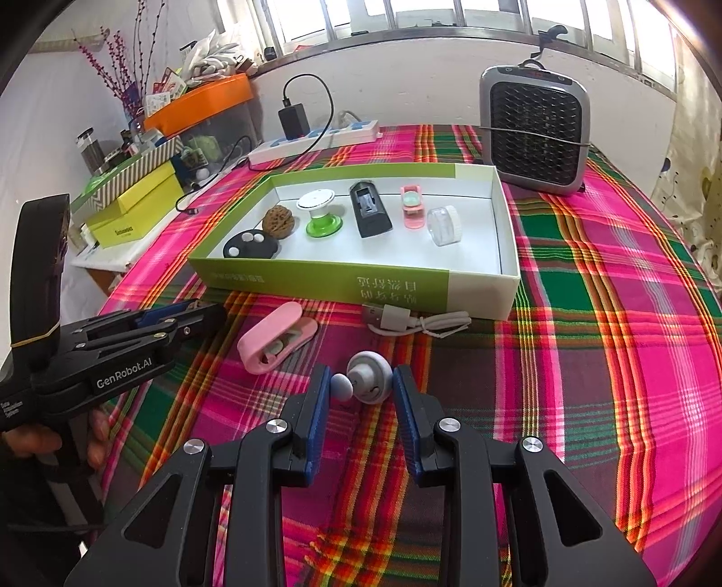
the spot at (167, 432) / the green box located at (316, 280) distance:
0.14 m.
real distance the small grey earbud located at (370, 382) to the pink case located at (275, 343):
0.06 m.
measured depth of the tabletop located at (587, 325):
0.13 m.
